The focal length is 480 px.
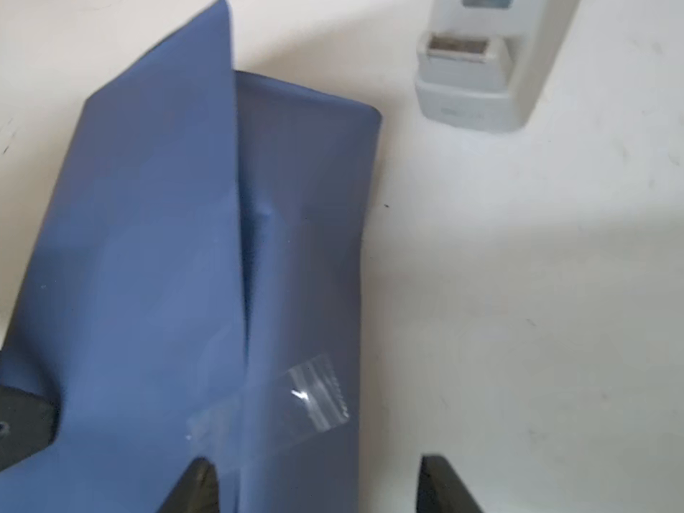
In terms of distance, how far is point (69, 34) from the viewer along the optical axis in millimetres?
423

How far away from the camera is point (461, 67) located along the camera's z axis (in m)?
0.202

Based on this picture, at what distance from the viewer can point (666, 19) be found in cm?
21.9

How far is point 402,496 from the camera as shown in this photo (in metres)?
0.199

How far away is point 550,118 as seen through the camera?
0.223 metres

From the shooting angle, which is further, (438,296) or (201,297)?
(438,296)

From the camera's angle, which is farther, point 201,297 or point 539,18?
point 539,18

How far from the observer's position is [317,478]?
0.528ft

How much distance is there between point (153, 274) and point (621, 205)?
0.186m

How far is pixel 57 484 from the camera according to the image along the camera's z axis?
17.2cm

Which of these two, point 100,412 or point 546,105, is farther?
point 546,105

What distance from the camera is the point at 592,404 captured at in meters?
0.186

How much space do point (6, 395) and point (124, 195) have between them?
0.259 feet

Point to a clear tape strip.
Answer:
(283,396)

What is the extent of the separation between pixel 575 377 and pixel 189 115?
17.3 cm

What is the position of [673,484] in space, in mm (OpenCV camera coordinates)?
(107, 68, 172)

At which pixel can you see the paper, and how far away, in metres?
[149, 237], 0.180 metres

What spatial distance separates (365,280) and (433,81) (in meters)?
0.090

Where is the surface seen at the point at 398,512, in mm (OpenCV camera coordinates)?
(21, 91, 198)
